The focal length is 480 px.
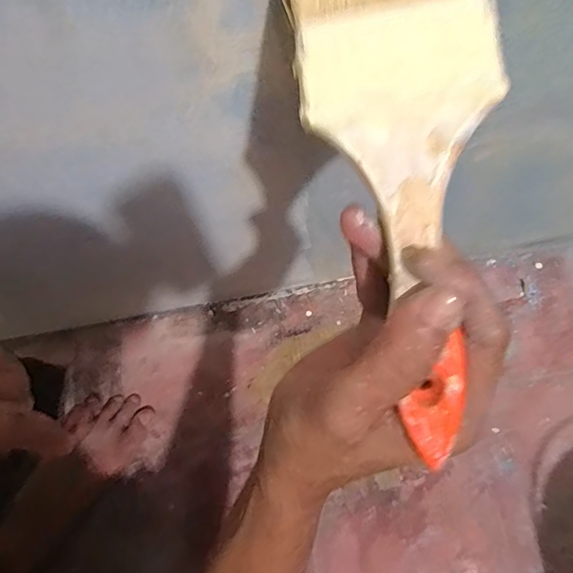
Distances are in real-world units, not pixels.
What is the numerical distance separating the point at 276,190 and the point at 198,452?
0.35 m

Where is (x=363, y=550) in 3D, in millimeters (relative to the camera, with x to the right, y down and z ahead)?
(84, 269, 551)

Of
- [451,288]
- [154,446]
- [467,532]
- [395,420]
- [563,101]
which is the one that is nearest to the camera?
[451,288]

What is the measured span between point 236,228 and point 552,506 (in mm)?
458

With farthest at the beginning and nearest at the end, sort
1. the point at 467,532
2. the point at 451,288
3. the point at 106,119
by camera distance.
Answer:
the point at 467,532 → the point at 106,119 → the point at 451,288

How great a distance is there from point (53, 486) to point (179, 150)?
413 mm

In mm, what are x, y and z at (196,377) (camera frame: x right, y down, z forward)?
(-107, 104, 623)

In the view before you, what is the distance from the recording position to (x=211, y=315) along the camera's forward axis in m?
0.64

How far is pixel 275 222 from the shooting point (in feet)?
1.47

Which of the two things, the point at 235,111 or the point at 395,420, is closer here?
the point at 395,420

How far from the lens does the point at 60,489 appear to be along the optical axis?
1.841 feet

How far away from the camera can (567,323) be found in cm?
59.5

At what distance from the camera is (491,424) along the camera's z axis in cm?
57.3

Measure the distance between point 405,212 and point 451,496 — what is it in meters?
0.48

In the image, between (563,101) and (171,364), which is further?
(171,364)

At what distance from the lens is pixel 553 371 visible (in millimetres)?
584

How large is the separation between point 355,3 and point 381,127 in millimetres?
47

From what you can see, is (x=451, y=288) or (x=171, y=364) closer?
(x=451, y=288)

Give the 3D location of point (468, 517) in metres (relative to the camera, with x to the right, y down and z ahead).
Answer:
(0.196, 0.240, 0.545)

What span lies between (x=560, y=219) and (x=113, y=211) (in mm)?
500

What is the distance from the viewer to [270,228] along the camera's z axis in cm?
45.9

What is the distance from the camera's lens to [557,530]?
543mm

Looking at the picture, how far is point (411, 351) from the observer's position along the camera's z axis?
0.521ft
